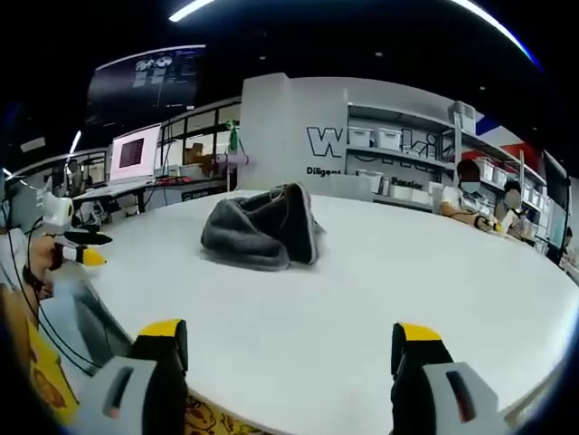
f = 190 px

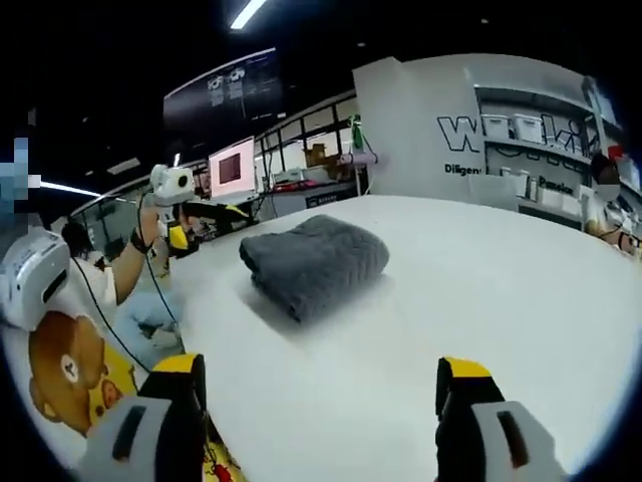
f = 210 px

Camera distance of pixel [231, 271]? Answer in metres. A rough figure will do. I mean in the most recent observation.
0.5

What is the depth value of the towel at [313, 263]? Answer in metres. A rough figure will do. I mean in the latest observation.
0.3

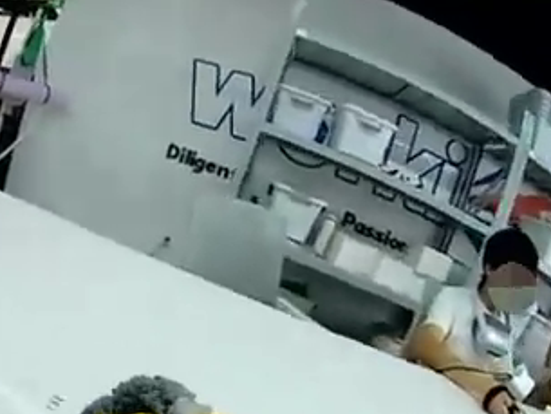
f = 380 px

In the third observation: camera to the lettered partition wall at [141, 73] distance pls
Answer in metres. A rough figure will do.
2.4

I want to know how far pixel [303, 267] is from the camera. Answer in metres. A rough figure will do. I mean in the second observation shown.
0.3

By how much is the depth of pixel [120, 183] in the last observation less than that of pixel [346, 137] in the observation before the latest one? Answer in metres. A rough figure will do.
1.0

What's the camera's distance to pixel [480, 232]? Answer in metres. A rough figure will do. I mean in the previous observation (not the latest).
0.5

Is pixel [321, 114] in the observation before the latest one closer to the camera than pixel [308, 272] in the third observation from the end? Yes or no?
no

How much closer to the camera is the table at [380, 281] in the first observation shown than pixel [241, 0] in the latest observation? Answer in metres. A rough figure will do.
2.1

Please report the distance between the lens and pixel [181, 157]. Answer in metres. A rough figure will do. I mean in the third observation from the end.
3.9

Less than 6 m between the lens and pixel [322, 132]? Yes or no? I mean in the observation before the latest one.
yes

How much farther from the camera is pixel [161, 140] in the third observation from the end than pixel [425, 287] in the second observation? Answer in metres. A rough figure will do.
3.6

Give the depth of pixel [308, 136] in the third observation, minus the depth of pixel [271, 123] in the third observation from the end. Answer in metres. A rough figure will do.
-0.6

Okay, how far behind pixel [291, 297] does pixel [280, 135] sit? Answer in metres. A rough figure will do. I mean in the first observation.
2.4

